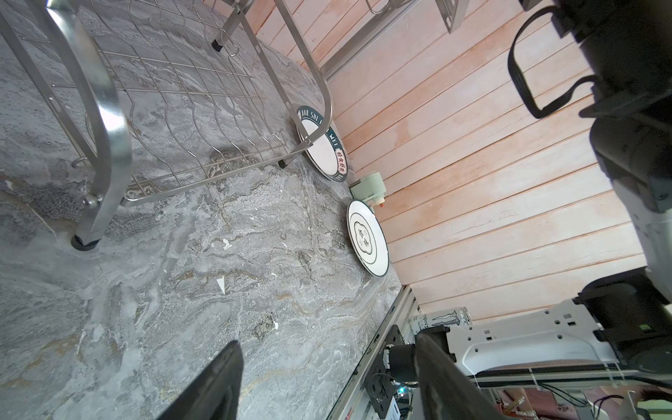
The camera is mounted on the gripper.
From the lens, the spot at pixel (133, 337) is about 206 millimetres away.
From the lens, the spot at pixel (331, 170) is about 614 millimetres away.
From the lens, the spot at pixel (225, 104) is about 401 millimetres away.
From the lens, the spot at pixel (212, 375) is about 74 millimetres away.
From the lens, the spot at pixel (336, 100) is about 830 millimetres away.
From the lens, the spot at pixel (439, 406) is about 76 millimetres away.
